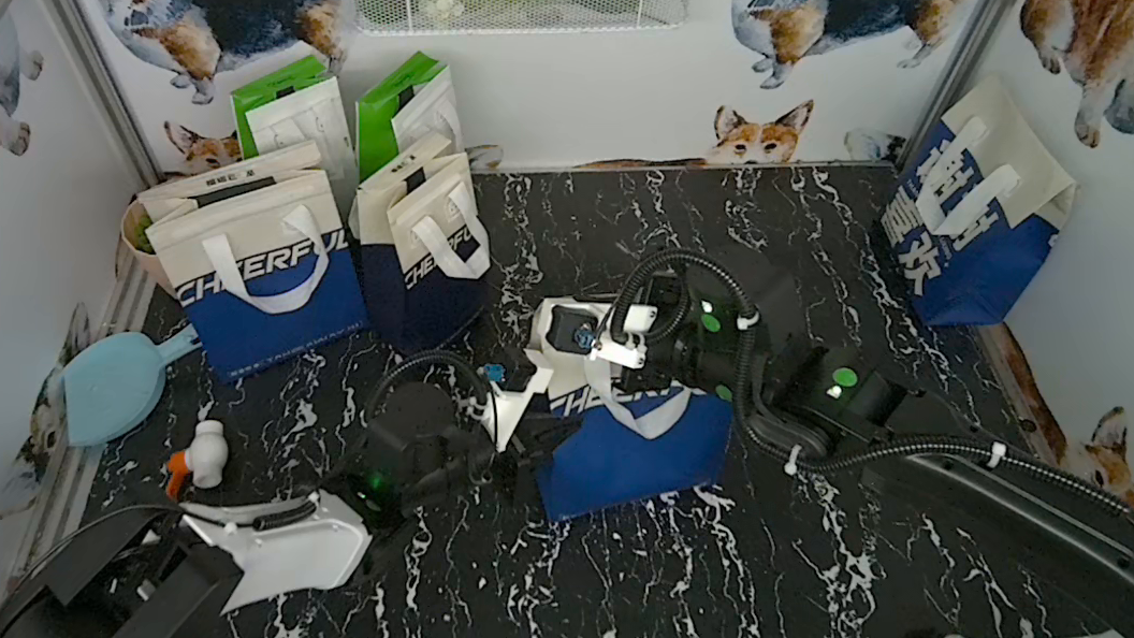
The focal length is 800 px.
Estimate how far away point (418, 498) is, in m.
0.713
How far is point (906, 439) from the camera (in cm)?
50.4
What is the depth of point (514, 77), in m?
1.162
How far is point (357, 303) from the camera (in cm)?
99.1
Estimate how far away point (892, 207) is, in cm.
110.8
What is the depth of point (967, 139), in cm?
99.5
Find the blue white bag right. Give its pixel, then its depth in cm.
(968, 198), 96.7 cm
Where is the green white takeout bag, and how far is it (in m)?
(296, 109), 0.966 m
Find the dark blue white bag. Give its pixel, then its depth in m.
(424, 264), 0.901 m
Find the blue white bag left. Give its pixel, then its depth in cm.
(257, 255), 90.4 cm
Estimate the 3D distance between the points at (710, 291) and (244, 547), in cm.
34.5
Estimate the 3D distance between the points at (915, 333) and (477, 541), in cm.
62.8
